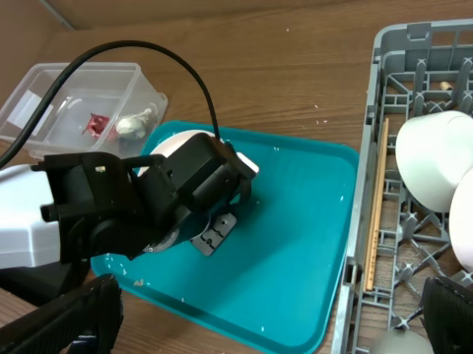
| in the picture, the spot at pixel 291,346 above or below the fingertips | Below |
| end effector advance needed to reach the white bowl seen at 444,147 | 23.7 cm |
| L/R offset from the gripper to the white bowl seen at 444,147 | 17.5 cm to the right |
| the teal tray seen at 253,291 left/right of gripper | Left |
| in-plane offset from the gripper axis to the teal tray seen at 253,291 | 2.7 cm to the left; 25.9 cm down |
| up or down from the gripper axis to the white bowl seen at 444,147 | Down |
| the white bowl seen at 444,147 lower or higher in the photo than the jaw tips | Higher |
